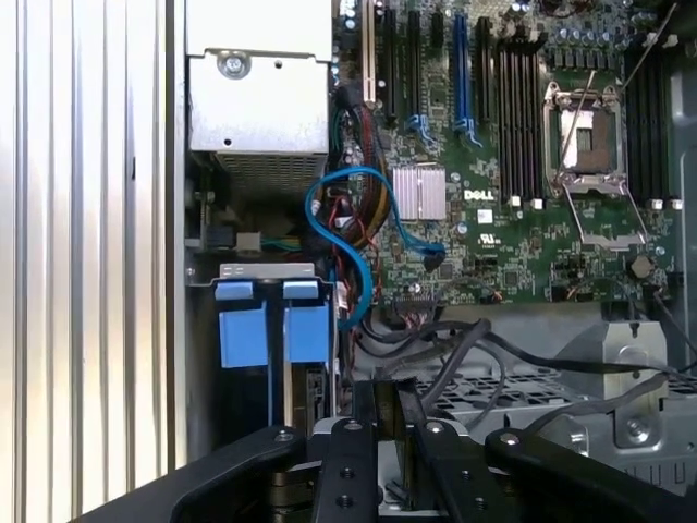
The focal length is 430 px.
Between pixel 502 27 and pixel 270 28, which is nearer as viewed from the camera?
pixel 270 28

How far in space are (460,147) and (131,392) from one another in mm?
329

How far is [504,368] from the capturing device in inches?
14.33

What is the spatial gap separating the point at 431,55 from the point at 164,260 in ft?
0.908

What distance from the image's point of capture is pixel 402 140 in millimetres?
353

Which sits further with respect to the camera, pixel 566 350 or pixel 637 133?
pixel 637 133

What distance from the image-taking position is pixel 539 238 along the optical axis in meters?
0.372

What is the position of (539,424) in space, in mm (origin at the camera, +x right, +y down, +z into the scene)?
(117, 96, 261)

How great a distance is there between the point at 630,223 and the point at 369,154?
265 millimetres

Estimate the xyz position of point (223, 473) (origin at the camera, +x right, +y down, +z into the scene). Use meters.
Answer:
(-0.026, 0.044, 0.092)

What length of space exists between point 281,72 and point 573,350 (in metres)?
0.277

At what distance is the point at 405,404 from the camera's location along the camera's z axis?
0.433ft

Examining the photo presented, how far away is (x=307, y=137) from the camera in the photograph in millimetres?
198

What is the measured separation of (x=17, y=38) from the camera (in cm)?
32.6

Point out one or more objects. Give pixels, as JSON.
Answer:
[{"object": "blue cable", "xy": [349, 251]}]

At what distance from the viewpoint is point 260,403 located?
312 mm

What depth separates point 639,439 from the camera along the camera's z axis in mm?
292

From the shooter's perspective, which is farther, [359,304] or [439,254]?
[439,254]
